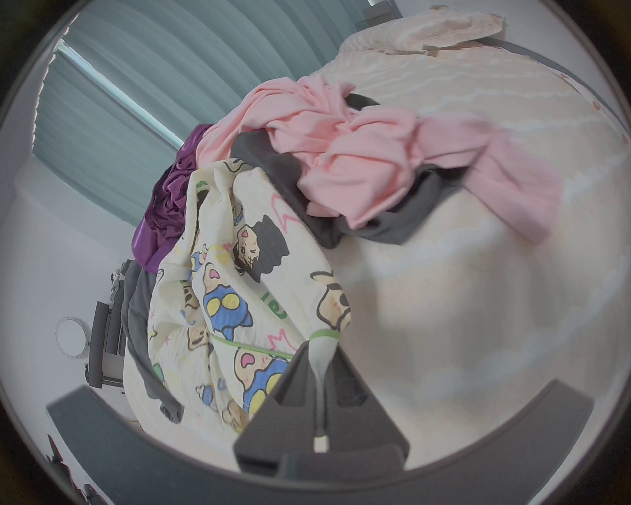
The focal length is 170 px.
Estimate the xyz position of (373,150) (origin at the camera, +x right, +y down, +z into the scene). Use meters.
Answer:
(0.034, -0.060, 0.088)

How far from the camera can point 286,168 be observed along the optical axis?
115 millimetres

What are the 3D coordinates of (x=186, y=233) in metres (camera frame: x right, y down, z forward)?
(-0.118, -0.018, 0.132)

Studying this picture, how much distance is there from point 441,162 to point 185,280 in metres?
0.21

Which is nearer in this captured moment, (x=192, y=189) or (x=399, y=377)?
(x=399, y=377)

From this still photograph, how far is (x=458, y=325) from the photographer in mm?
68

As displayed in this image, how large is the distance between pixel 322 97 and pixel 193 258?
0.18m

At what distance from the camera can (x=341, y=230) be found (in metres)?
0.12

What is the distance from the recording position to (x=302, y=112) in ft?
0.37

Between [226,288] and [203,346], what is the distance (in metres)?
0.06

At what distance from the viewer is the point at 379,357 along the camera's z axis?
0.08 meters

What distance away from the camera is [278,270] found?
0.10 m

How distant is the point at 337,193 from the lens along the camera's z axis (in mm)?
103

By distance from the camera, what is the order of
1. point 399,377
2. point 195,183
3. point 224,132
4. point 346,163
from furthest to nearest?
point 224,132 > point 195,183 > point 346,163 > point 399,377

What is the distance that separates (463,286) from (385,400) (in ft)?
0.25

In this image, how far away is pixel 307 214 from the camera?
11.7 centimetres

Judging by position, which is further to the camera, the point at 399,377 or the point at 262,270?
the point at 262,270

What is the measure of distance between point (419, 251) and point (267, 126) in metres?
0.16

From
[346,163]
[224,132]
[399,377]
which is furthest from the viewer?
[224,132]

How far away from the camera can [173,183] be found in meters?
0.16

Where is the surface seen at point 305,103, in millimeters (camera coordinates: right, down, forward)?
(-8, -125, 114)

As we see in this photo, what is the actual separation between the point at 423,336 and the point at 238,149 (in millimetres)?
187

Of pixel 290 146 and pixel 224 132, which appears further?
pixel 224 132
